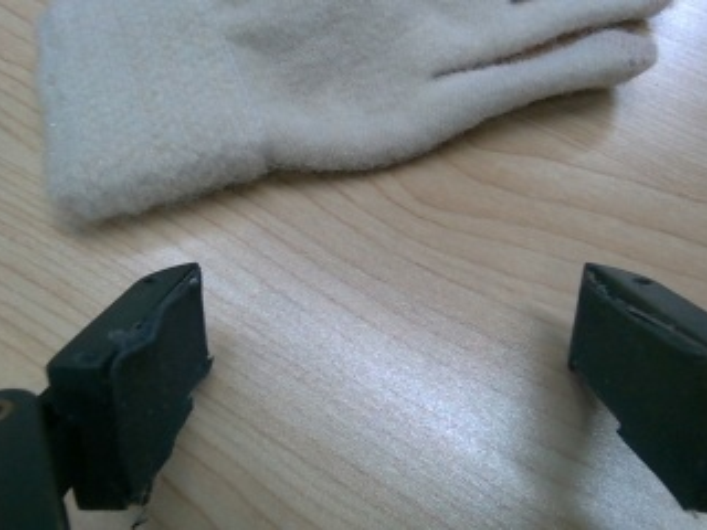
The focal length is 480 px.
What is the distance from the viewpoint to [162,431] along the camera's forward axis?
73 millimetres

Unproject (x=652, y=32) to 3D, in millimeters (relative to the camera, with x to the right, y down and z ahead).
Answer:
(100, -78, 159)

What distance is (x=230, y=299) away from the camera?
0.369ft

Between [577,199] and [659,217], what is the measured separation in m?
0.02

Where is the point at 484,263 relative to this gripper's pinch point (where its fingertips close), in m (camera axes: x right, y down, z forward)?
(0.025, -0.007, 0.006)

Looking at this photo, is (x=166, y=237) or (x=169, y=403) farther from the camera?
(x=166, y=237)

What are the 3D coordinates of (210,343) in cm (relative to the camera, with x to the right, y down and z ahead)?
(-3.2, 1.8, 10.7)

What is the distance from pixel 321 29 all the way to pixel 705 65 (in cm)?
12.3

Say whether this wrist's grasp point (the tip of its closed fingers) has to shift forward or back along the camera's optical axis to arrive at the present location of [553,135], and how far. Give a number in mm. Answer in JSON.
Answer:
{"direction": "forward", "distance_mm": 26}

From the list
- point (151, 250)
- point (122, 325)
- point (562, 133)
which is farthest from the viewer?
point (562, 133)

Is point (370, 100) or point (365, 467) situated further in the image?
point (370, 100)

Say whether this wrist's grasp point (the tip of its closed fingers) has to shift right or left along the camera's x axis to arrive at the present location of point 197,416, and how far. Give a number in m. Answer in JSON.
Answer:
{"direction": "left", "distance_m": 0.040}

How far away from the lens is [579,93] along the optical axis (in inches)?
5.75

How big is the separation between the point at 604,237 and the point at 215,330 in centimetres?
9.9

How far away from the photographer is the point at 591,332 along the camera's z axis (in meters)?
0.09

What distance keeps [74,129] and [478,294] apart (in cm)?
10.9

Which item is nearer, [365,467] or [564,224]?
[365,467]

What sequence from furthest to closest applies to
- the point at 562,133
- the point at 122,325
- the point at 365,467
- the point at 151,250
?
the point at 562,133 > the point at 151,250 > the point at 365,467 > the point at 122,325

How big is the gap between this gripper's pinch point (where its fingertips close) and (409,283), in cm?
0.7

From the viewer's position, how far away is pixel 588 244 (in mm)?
122

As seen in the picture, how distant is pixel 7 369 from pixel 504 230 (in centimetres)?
12.0

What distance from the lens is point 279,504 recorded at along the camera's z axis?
0.305 feet

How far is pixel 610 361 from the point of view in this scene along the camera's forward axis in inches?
3.14

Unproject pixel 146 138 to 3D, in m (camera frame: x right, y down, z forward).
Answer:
(-0.052, -0.032, 0.119)

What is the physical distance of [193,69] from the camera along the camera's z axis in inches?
5.04

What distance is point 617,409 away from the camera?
0.08 m
